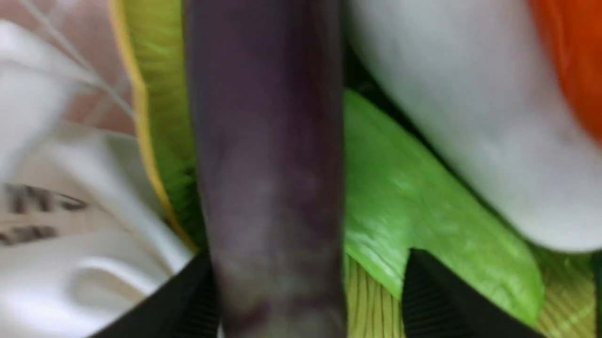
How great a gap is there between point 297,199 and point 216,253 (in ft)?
0.077

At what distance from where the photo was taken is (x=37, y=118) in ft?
0.486

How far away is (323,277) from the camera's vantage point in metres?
0.093

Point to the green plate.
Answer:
(367, 300)

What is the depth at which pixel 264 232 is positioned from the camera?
88mm

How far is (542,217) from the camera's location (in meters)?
0.133

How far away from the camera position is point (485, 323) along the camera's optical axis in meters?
0.078

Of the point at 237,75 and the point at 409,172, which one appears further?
the point at 409,172

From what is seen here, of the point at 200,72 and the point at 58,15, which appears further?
the point at 58,15

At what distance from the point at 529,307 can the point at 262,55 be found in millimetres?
114

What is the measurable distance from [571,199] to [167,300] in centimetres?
11.8

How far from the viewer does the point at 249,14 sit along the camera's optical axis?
87 mm

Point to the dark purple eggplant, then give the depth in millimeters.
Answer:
(268, 165), 87 millimeters

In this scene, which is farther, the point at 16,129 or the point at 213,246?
the point at 16,129

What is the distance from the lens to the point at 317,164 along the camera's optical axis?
0.090m

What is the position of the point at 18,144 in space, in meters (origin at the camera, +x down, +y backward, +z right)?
(-0.010, -0.143, -0.096)

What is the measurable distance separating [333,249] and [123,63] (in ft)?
0.438

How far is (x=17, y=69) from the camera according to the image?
0.511 feet

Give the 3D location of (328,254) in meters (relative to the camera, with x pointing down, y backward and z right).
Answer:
(0.018, -0.093, 0.006)
